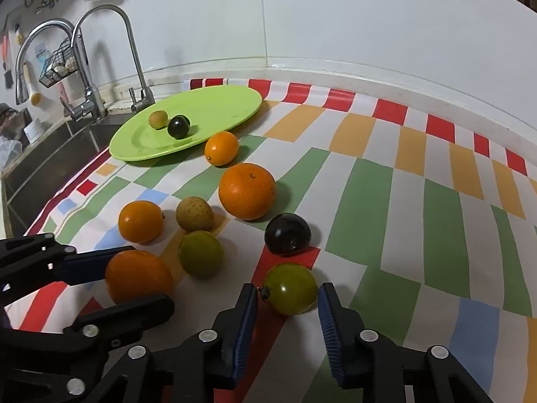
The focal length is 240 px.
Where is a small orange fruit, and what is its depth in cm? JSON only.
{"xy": [245, 188], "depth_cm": 15.3}
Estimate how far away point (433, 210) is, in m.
0.173
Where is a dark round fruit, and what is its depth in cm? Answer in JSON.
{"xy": [287, 234], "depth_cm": 13.9}
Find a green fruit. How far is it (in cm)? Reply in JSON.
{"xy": [289, 287], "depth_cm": 11.4}
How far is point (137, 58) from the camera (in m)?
0.294
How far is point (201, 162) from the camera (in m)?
0.228
